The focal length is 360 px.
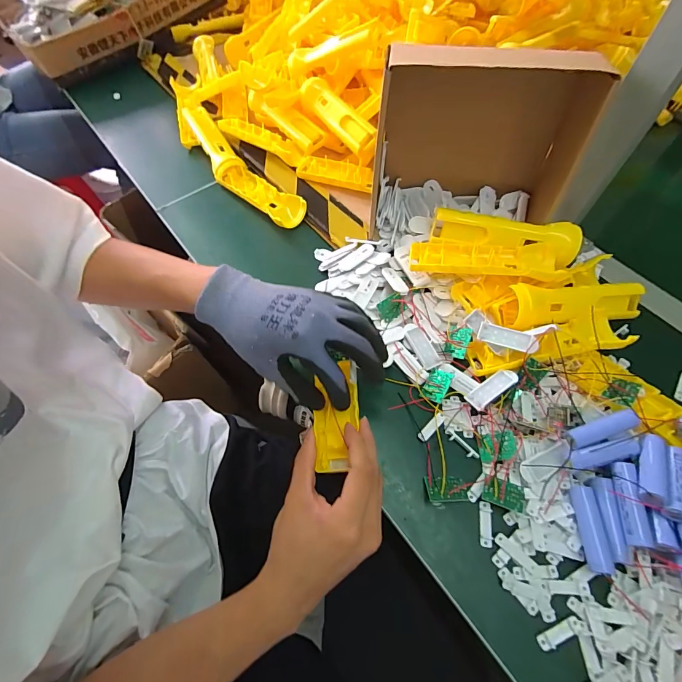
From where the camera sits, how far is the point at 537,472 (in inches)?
12.70

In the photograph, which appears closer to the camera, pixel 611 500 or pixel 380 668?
pixel 611 500

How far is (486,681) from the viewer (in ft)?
1.305

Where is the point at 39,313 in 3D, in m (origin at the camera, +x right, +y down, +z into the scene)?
(-0.275, -0.025, 0.324)

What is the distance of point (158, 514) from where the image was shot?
0.388m

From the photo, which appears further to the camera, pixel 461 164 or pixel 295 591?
pixel 461 164

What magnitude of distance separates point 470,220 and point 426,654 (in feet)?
1.675

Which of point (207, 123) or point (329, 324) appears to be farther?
point (207, 123)

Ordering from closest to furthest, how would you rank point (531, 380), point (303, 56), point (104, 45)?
point (531, 380), point (303, 56), point (104, 45)

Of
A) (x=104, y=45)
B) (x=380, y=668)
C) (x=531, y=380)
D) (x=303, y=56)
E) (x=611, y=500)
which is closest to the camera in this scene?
(x=611, y=500)

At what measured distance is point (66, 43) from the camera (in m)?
0.678

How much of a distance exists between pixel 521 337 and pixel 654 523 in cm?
18.2

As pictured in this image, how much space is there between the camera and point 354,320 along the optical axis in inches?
12.27

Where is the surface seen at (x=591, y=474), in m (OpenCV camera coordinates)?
(0.228, 0.122, 0.323)

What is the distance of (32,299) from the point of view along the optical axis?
0.313 m

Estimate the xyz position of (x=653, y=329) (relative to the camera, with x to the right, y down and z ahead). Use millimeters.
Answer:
(354, -13, 403)

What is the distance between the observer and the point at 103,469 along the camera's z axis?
36.1 cm

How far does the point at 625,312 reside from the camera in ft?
1.313

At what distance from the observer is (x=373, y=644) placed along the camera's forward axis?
44.3cm

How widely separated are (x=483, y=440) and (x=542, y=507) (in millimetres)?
72

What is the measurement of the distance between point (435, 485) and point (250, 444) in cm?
25.2

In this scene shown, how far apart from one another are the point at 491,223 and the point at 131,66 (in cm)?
81.2
